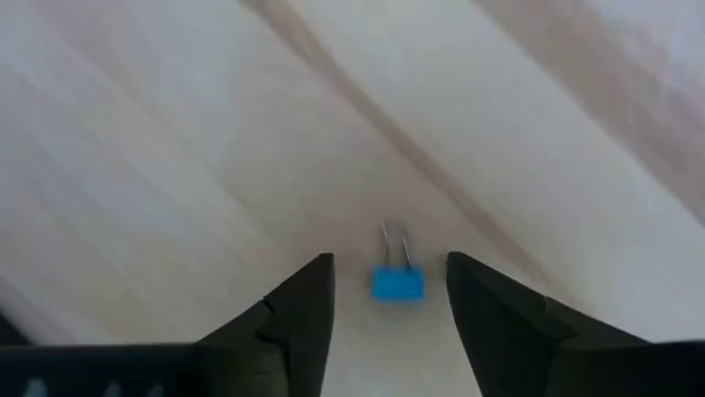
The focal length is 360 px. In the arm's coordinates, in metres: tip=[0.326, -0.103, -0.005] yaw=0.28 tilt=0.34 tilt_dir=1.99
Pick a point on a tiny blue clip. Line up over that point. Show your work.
Tiny blue clip: pixel (397, 283)
Where the gripper would land: (387, 262)
Gap right in the picture ≈ 0.002 m
Gap up in the picture ≈ -0.007 m
Picture right, in the arm's axes = (cos(yaw), sin(yaw)) = (cos(0.28), sin(0.28)) = (0.961, 0.276)
Picture up, in the arm's axes = (-sin(yaw), cos(yaw)) = (-0.276, 0.961)
Move = gap right * picture right + gap up * picture up = 0.002 * (0.961, 0.276) + (-0.007) * (-0.276, 0.961) = (0.004, -0.006) m
Goal = tip + move = (0.326, -0.103) + (0.004, -0.006) = (0.330, -0.109) m
Distance to move = sqrt(0.004^2 + (-0.006)^2) = 0.007 m
Lined up before moving (within 0.02 m)? 0.007 < 0.02, so yes
